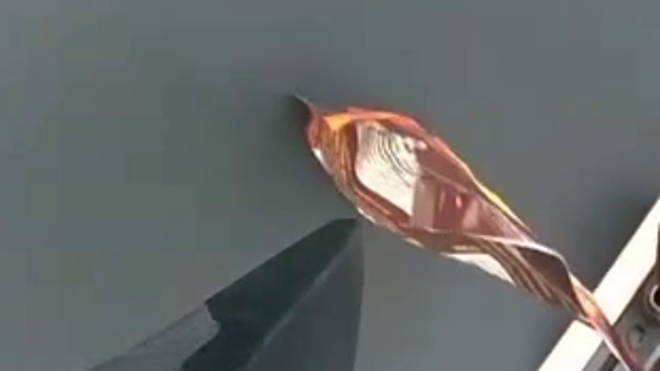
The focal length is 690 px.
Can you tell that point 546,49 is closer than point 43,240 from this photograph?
No

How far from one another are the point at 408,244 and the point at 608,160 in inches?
3.34

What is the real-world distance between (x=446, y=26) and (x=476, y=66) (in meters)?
0.017

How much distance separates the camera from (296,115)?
0.677ft

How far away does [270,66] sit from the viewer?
0.201 m

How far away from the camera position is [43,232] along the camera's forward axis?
19.2 centimetres

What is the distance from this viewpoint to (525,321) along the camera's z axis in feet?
0.803

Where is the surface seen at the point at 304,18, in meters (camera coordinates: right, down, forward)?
(-0.007, -0.049, 0.202)

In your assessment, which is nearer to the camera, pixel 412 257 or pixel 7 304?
pixel 7 304

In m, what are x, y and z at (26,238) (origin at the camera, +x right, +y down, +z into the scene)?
(-0.076, 0.013, 0.191)

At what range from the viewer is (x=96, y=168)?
193mm

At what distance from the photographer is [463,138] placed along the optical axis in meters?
0.225

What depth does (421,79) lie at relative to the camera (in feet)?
0.709

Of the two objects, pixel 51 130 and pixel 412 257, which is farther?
pixel 412 257

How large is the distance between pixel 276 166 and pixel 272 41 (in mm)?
36

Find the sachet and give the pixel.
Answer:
(455, 215)

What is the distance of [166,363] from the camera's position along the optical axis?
6.5 cm

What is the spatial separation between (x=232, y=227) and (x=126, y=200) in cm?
3.0
